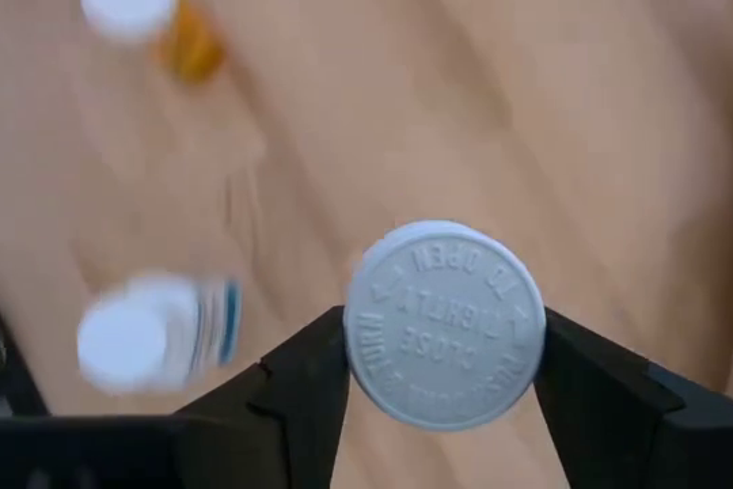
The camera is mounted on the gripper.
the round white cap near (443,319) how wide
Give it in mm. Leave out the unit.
42
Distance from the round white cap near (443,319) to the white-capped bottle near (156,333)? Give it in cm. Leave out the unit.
14.9
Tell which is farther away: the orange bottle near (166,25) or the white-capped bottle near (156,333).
orange bottle
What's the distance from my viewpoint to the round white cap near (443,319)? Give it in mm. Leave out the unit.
90
